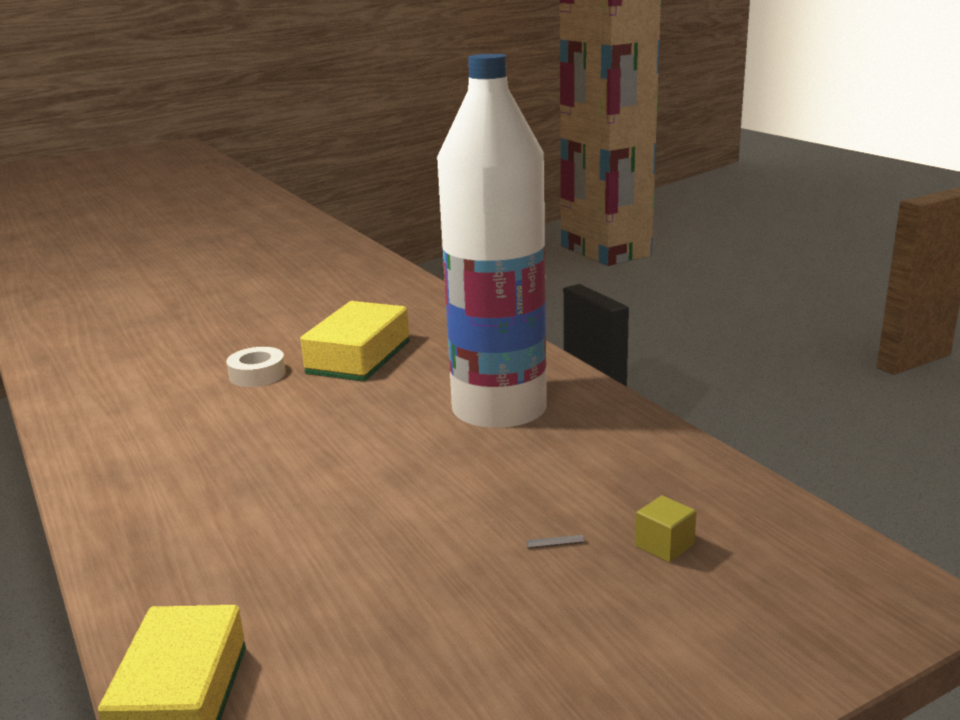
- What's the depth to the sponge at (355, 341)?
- The scene depth at the sponge at (355, 341) is 36.8 inches.
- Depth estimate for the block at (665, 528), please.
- The block at (665, 528) lies at roughly 25.5 inches from the camera.
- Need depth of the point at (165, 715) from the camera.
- The depth of the point at (165, 715) is 20.0 inches.
